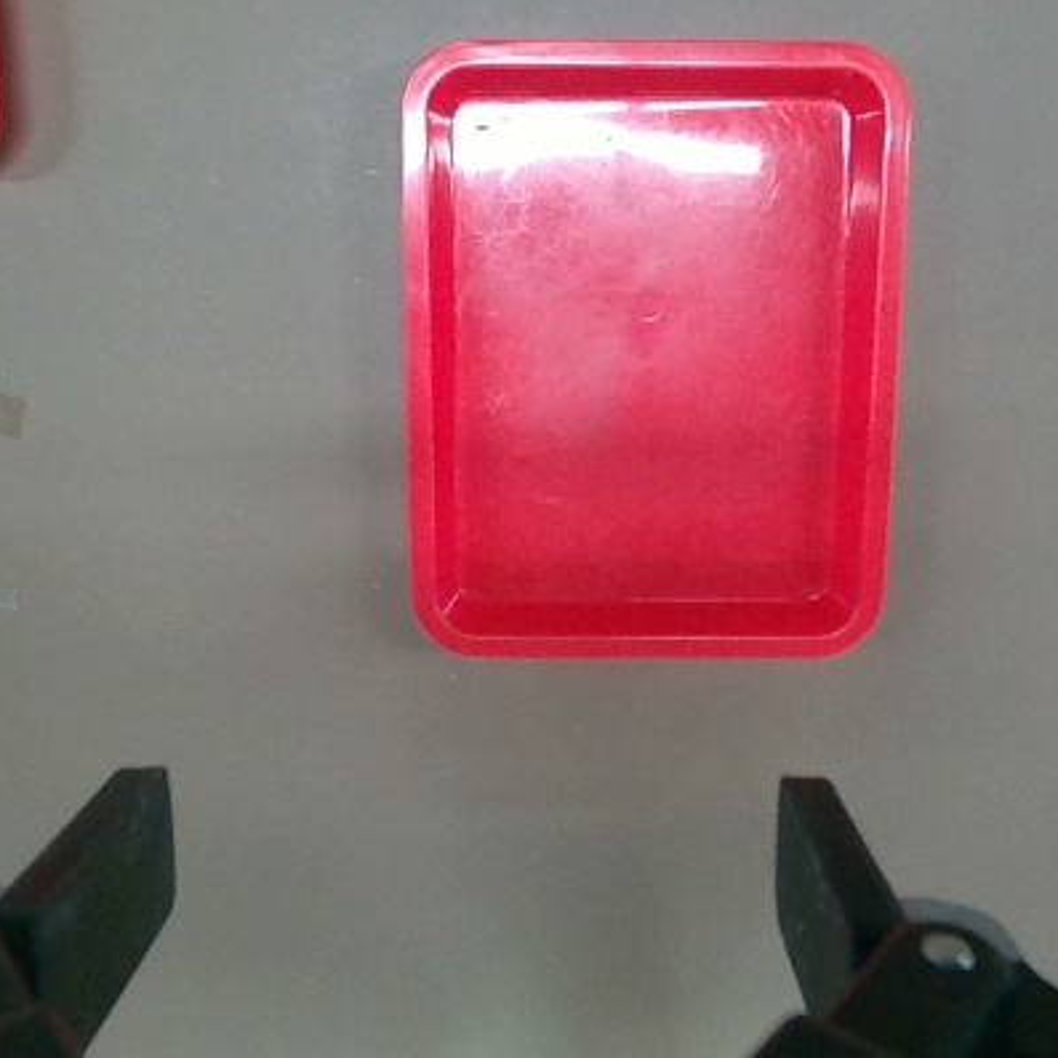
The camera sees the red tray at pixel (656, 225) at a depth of 57 centimetres.
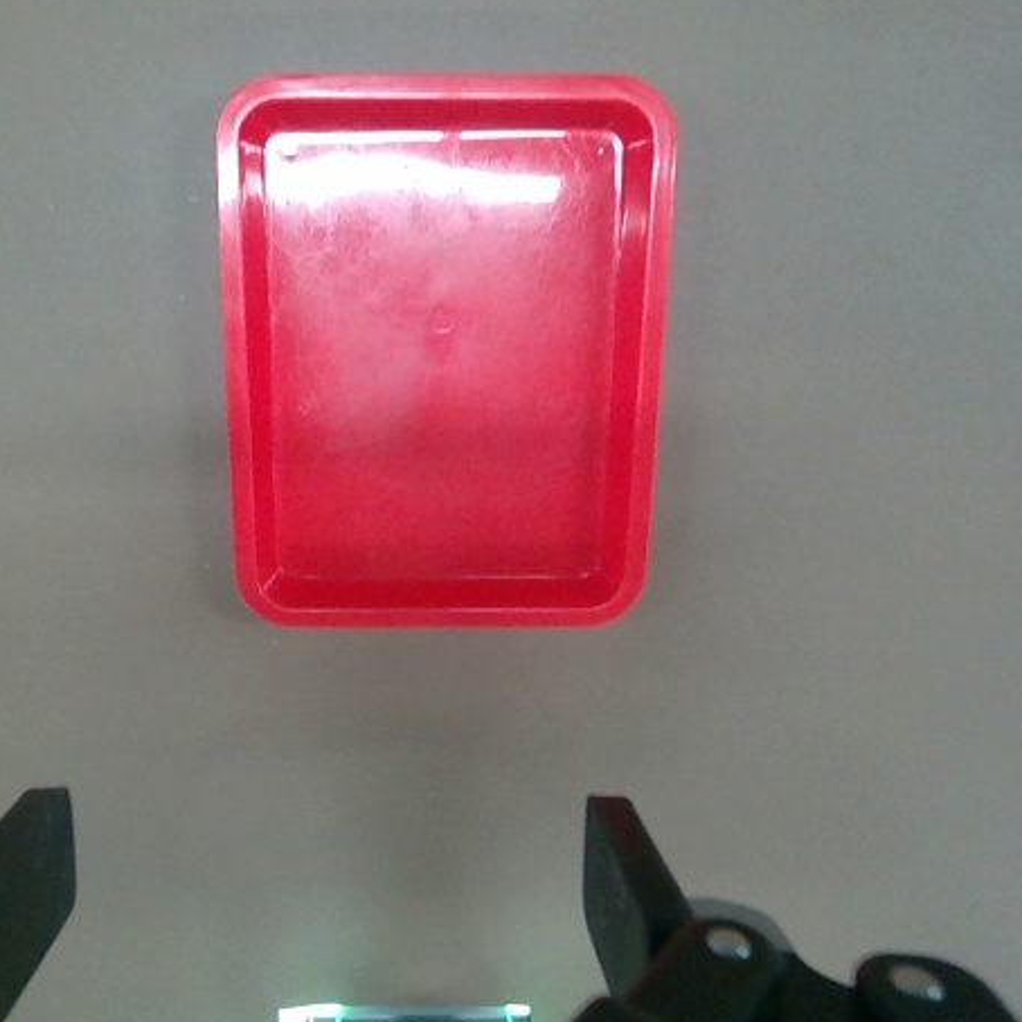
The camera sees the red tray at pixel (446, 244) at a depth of 54 centimetres.
